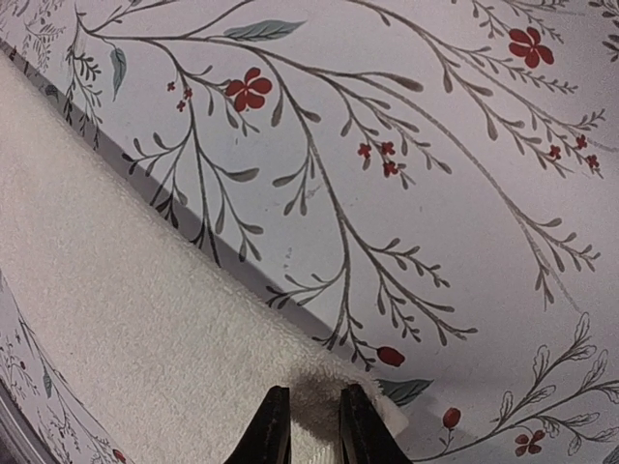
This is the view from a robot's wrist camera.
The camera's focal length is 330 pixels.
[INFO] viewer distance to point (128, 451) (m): 0.135
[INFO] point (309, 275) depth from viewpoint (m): 0.097
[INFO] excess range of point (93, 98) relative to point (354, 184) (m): 0.032
